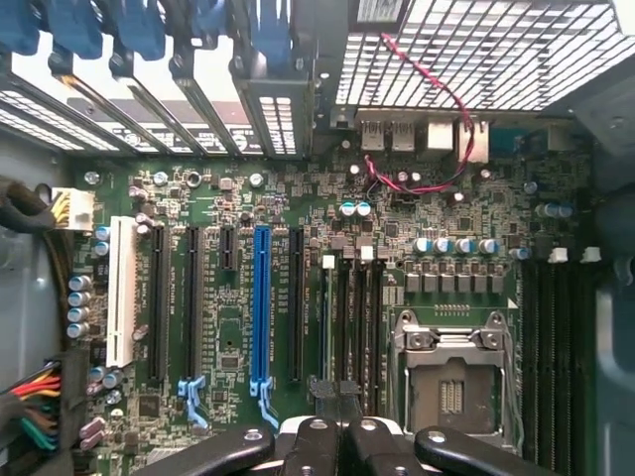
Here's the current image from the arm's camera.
From the lens, the surface at <31, 408> is about 19.6 cm away.
The range from the camera to the surface at <522, 269> is 24.4 cm.
Of the surface at <78, 182> and the surface at <271, 23>, the camera is closer to the surface at <271, 23>.
Between the surface at <255, 75> and the surface at <63, 424>, the one closer to the camera is the surface at <255, 75>.
